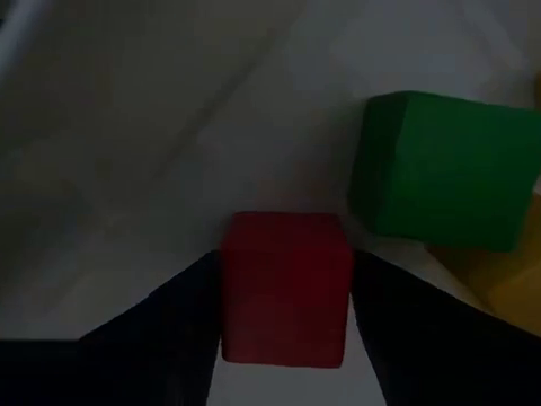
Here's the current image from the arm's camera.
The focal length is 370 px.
<question>If I tell someone standing where the camera is to look left of the green cube @ (453, 152) to find the red block @ (285, 255), is that correct advice?</question>
<answer>Yes</answer>
<question>If the camera had to face away from the green cube @ (453, 152), which way would it rotate, left or right?</question>
<answer>Left</answer>
